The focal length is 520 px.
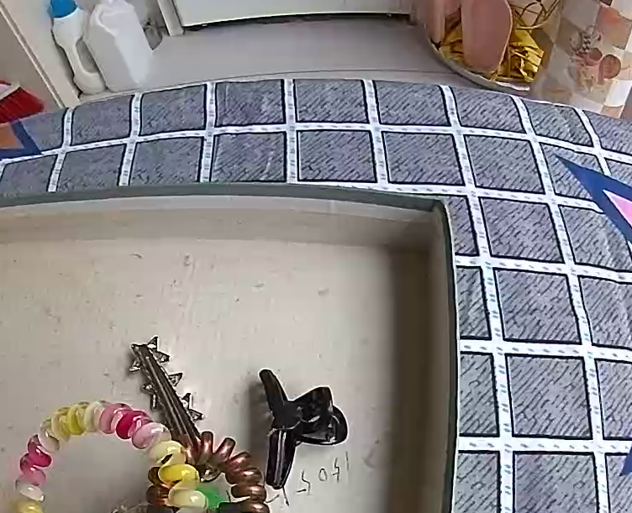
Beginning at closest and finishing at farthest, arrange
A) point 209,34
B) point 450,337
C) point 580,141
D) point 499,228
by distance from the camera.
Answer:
point 450,337
point 499,228
point 580,141
point 209,34

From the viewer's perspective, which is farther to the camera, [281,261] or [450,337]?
[281,261]

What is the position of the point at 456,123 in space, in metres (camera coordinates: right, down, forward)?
(0.077, -0.073, 0.265)

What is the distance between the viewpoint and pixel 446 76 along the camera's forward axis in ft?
3.74

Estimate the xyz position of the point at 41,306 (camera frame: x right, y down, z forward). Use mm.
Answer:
(-125, 19, 214)

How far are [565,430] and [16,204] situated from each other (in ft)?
0.84

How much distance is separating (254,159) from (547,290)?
0.15 meters

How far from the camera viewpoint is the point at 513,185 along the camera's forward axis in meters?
0.24

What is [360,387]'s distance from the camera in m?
0.19

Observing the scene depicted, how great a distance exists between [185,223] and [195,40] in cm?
121.5

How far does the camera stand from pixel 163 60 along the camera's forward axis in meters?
1.23

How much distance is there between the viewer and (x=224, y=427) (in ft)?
0.59

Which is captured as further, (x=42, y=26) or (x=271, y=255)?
(x=42, y=26)

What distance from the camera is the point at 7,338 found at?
0.20 meters

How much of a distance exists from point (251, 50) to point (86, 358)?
1.17m

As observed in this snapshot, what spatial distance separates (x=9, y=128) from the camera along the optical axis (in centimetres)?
28.3

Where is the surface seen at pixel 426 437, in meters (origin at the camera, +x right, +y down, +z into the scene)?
(0.041, 0.062, 0.174)

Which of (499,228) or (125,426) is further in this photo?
(499,228)

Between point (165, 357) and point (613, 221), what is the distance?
227 mm

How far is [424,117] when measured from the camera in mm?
269

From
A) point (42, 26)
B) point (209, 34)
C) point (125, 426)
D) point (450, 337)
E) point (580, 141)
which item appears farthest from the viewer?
point (209, 34)

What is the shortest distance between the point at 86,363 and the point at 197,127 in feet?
0.46

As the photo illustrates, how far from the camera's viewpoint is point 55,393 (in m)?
0.19
